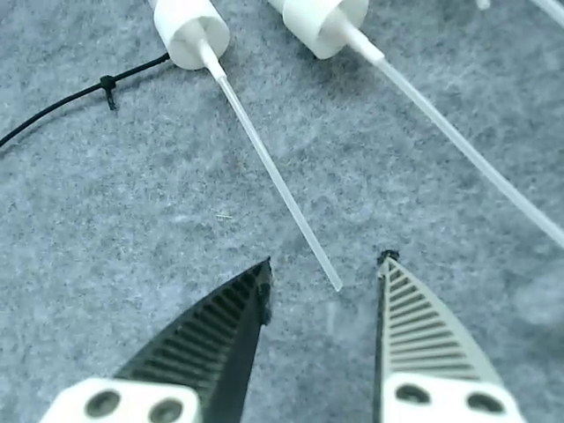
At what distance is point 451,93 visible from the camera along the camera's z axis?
0.403ft

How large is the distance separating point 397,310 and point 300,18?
0.292ft

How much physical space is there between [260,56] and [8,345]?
172 millimetres

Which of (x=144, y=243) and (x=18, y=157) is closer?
(x=144, y=243)

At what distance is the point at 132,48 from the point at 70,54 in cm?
3.4

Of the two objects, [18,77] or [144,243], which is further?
[18,77]

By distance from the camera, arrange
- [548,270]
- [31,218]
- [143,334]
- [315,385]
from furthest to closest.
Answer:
[31,218] → [143,334] → [315,385] → [548,270]

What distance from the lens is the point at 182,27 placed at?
135 mm

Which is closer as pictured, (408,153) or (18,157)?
(408,153)

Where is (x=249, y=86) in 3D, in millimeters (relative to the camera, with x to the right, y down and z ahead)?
(-12, -46, 146)

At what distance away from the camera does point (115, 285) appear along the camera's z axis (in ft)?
0.54

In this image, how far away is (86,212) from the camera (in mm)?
171

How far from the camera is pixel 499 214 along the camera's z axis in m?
0.12

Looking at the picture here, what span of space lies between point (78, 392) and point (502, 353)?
0.11 meters

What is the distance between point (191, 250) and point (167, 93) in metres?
0.06

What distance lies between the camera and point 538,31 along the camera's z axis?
115 millimetres

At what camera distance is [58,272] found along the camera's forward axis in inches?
6.89

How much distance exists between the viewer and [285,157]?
0.14 meters

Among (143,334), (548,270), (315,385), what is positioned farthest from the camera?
(143,334)

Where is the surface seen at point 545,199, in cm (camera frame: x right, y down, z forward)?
(7.5, -0.3, 11.3)

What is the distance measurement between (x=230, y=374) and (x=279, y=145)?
0.08m

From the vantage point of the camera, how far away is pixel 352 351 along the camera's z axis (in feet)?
0.43

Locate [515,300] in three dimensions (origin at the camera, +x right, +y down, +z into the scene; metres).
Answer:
(0.067, 0.026, 0.115)
